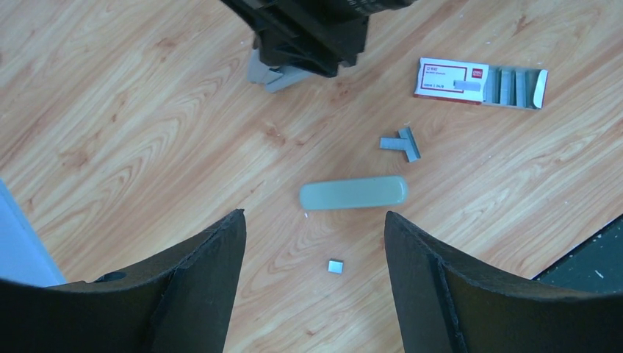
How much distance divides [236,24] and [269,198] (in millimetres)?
209

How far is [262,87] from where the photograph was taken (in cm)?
36.5

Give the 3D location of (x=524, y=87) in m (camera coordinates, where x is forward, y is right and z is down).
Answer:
(0.315, 0.208, -0.092)

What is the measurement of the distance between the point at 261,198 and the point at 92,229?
0.22 meters

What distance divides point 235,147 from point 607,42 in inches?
15.62

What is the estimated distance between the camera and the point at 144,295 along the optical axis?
6.0 cm

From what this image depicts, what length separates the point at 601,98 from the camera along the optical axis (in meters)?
0.31

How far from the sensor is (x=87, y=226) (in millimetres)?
395

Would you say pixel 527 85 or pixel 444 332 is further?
pixel 527 85

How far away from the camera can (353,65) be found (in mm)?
212

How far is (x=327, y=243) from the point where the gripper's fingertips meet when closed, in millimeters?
204

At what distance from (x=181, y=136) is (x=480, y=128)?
1.100ft

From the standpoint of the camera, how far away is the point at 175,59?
385 millimetres

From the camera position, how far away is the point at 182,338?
7.8cm

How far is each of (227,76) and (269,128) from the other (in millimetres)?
82

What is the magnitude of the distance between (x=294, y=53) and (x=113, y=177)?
30.2cm

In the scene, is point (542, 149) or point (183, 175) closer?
point (542, 149)

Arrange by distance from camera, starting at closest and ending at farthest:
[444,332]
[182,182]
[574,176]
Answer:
[444,332] < [574,176] < [182,182]

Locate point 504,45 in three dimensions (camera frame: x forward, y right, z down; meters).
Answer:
(0.325, 0.194, -0.138)

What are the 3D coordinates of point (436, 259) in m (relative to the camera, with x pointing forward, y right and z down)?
(0.088, 0.033, 0.022)

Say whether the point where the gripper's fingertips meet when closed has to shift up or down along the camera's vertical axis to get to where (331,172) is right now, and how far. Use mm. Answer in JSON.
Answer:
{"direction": "up", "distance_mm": 25}

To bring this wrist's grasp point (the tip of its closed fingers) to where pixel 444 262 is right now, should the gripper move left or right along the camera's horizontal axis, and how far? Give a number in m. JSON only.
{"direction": "right", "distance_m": 0.036}

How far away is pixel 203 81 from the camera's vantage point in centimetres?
37.8

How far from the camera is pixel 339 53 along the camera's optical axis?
0.20 metres

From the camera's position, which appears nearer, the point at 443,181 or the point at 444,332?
the point at 444,332

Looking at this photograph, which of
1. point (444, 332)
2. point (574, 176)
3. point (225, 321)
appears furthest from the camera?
point (574, 176)

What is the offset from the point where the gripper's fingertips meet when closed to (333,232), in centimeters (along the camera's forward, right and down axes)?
(19.6, 1.9, 4.0)
